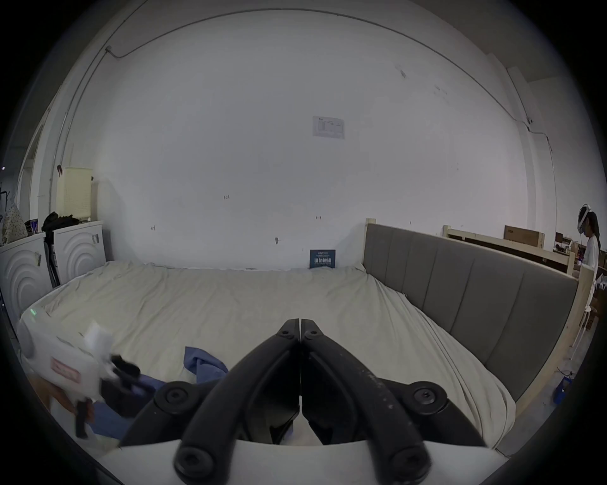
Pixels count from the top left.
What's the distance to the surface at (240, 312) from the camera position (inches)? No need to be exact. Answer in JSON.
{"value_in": 24}
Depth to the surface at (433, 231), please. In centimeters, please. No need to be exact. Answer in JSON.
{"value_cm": 130}
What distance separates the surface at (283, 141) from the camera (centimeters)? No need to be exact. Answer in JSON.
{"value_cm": 106}
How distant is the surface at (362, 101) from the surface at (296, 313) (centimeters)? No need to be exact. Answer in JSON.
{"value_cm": 149}
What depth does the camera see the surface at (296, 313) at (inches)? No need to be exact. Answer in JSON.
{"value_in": 24}
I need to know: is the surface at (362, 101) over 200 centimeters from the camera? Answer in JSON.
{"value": false}
